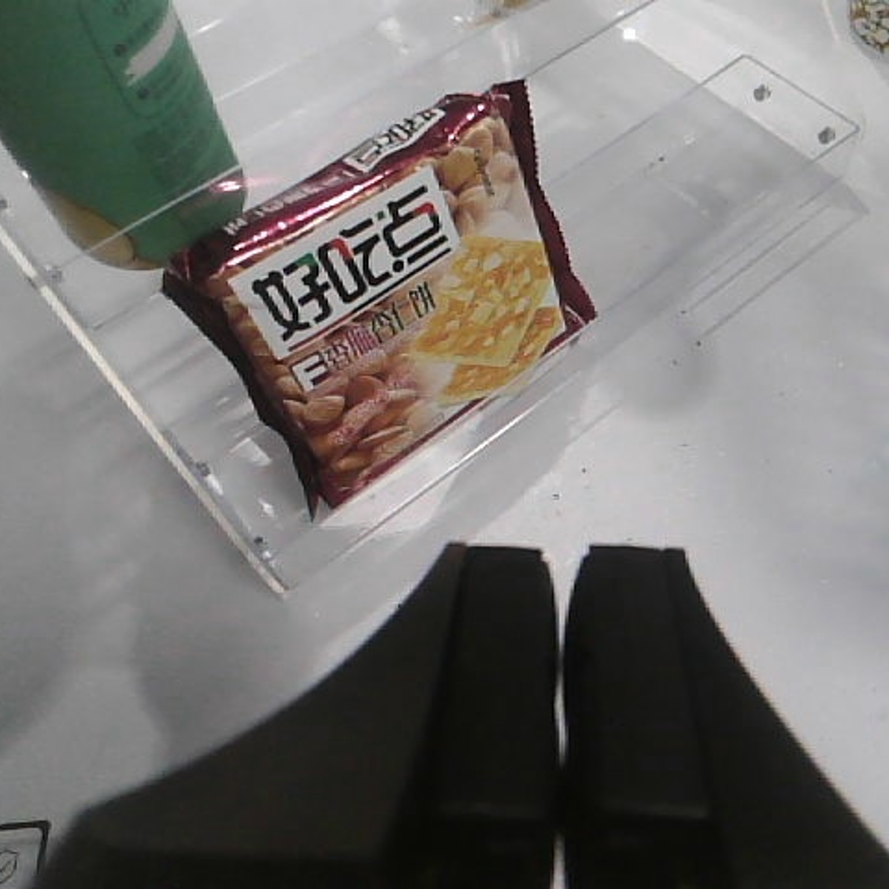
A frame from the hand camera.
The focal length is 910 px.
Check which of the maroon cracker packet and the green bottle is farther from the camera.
The maroon cracker packet.
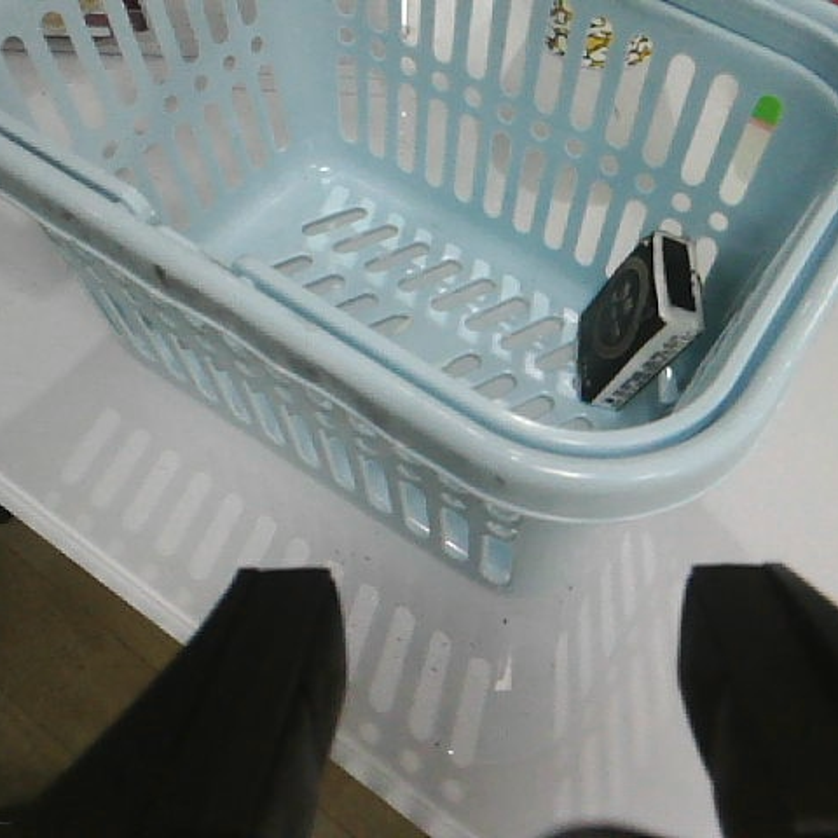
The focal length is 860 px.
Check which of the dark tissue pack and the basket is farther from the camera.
The basket.
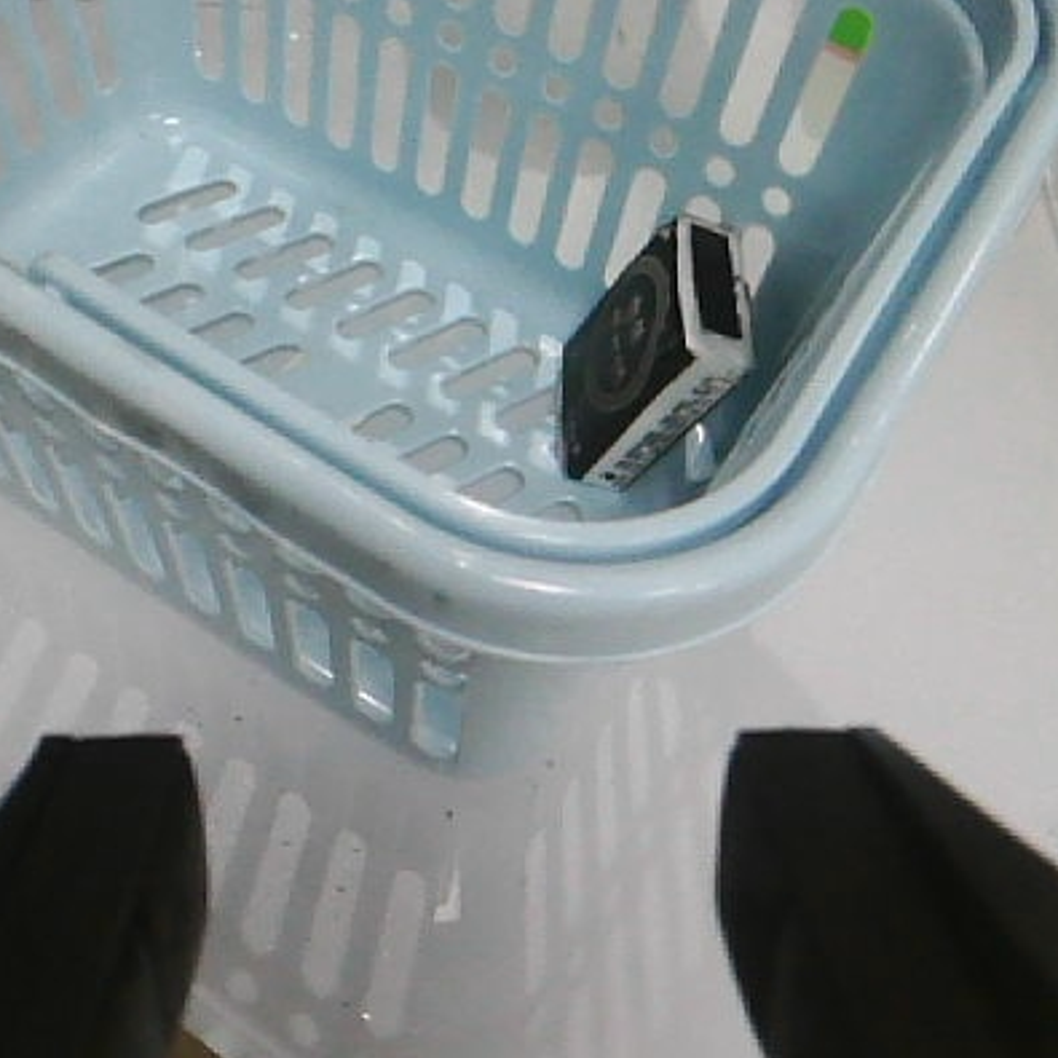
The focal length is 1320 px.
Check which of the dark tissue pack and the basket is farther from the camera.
The basket.
